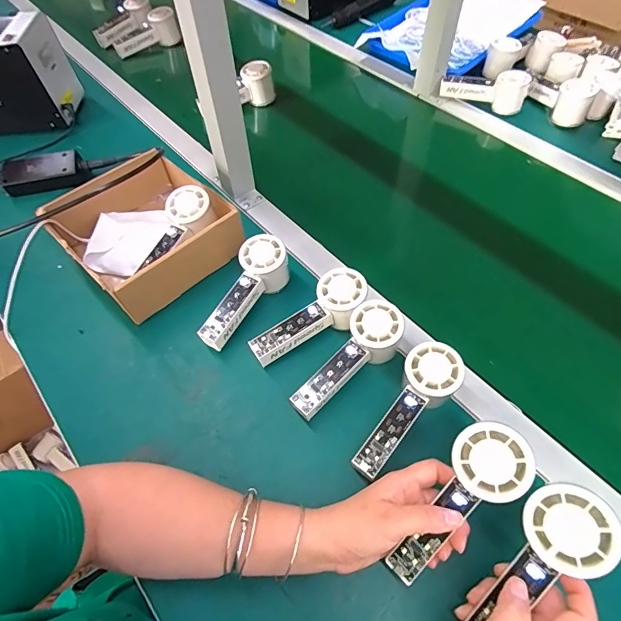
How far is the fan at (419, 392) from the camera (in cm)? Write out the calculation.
Edge pixels: (456, 351), (351, 465)
Actual size ≈ 16.0 cm
Size in pixels = √((456 − 351)² + (465 − 351)²) = 155 px
Focal length ≈ 410 px
Distance = focal length × actual size / size in pixels = 410 × 16.0 / 155 = 42.3 cm
